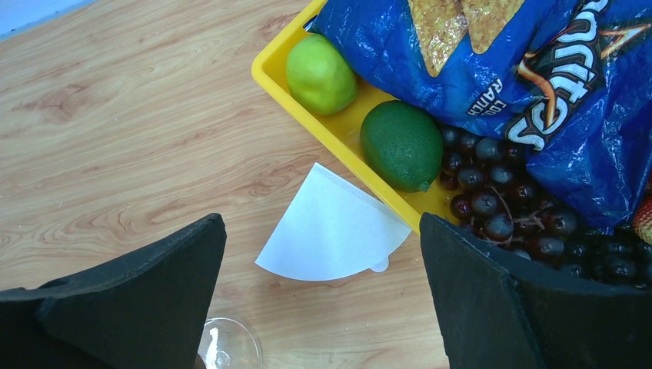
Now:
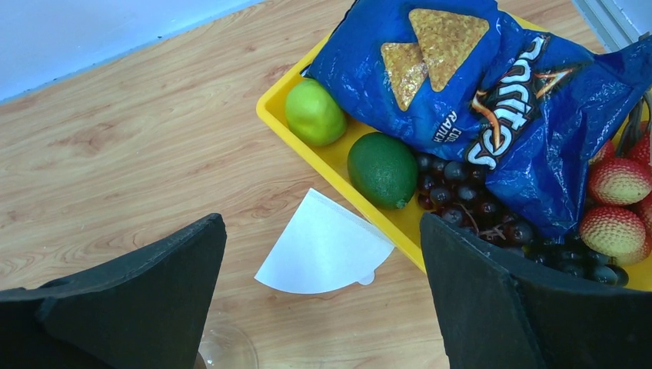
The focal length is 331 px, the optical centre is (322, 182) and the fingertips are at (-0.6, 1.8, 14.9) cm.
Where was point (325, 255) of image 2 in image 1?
[333, 238]
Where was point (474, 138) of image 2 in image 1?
[519, 112]
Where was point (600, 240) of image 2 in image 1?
out of view
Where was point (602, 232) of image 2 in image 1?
out of view
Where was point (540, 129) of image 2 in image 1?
[601, 101]
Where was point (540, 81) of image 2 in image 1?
[604, 39]
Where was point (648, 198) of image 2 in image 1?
out of view
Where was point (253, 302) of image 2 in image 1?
[254, 289]
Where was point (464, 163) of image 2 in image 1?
[501, 140]
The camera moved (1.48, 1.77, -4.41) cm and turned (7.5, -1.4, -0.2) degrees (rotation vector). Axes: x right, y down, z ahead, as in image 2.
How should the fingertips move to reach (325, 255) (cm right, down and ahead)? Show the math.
In image 1: (333, 238)
Lens distortion: small
With the camera's turn undone = (333, 238) rotated by (-7.5, 1.4, 0.2) degrees = (341, 284)
Shift in y = 284 - 255 = 29 px
Pixels from centre = 284 - 182 = 102 px
Depth = (focal length · move down - pixels from centre · move ahead) / shift = (331 · 1.77 - 102 · (-4.41)) / 29 = (585.87 - (-449.82)) / 29 = 1035.69 / 29 = 35.7 cm
Right of the camera = (x - centre x) · depth / focal length = (325 - 322) · 35.7 / 331 = 0.3 cm
Down from the camera = (y - centre y) · depth / focal length = (255 - 182) · 35.7 / 331 = 7.9 cm
Offset = (right, down, depth) - fingertips = (0.3, 7.9, 35.7) - (-0.6, 1.8, 14.9) = (0.9, 6.1, 20.8) cm
Between the fingers? no
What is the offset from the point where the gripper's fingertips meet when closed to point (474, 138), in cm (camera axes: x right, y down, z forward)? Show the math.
In image 1: (519, 112)
Lens distortion: small
With the camera's turn undone = (519, 112) rotated by (-7.5, 1.4, 0.2) degrees = (526, 156)
Shift in x = 526 - 474 = 52 px
Pixels from centre = 526 - 322 = 204 px
Depth = (focal length · move right - pixels from centre · move ahead) / shift = (331 · 1.48 - 204 · (-4.41)) / 52 = (489.88 - (-899.64)) / 52 = 1389.52 / 52 = 26.7 cm
Right of the camera = (x - centre x) · depth / focal length = (474 - 322) · 26.7 / 331 = 12.3 cm
Down from the camera = (y - centre y) · depth / focal length = (138 - 182) · 26.7 / 331 = -3.5 cm
Offset = (right, down, depth) - fingertips = (12.3, -3.5, 26.7) - (-0.6, 1.8, 14.9) = (12.9, -5.3, 11.8) cm
Between the fingers? no
